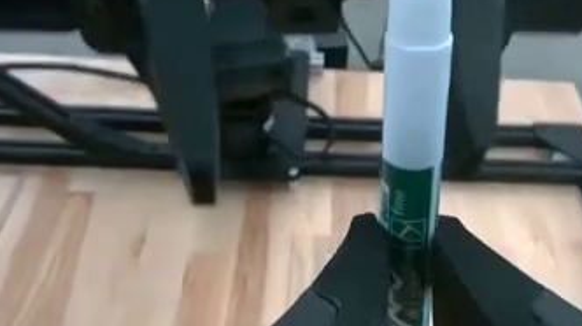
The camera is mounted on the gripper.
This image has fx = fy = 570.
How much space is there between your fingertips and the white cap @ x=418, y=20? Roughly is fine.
2 inches
